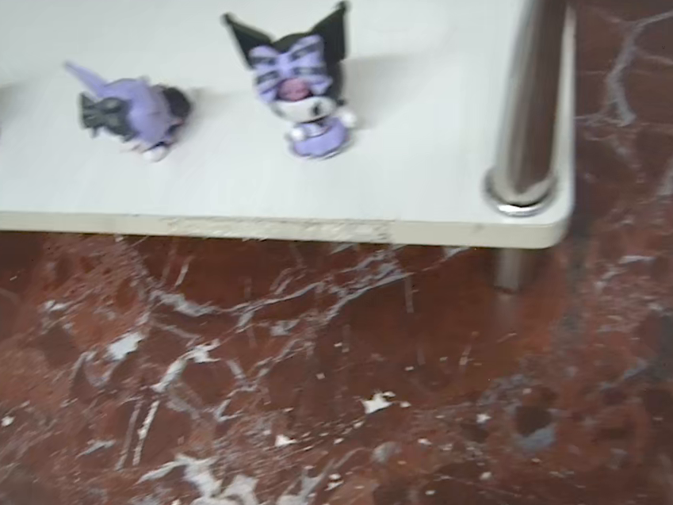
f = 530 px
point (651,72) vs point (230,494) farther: Point (651,72)
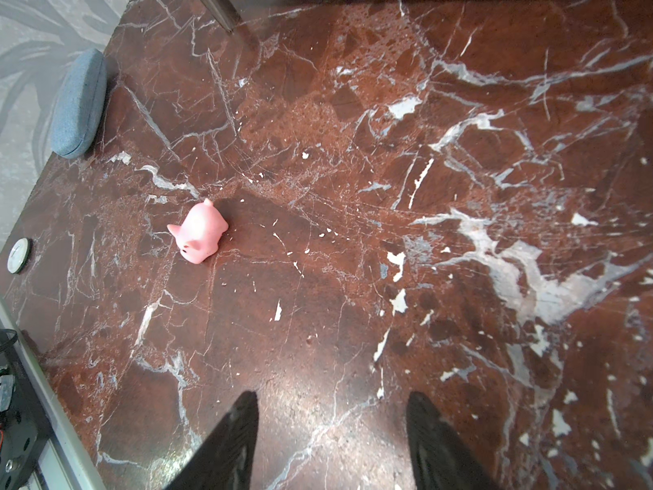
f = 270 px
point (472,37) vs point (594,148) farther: Point (472,37)
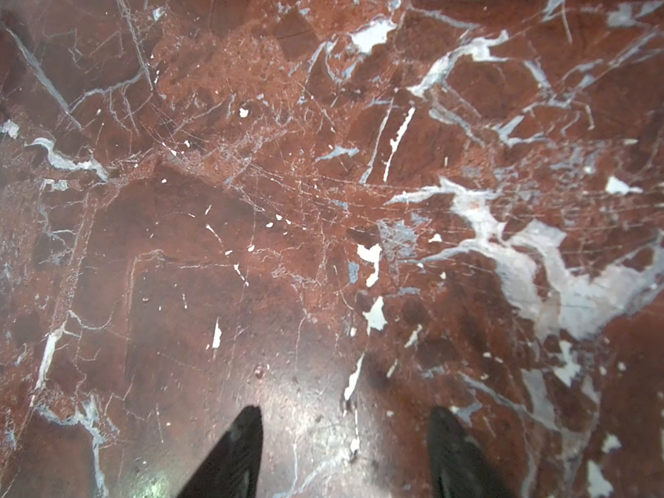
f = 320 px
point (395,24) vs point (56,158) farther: Point (56,158)
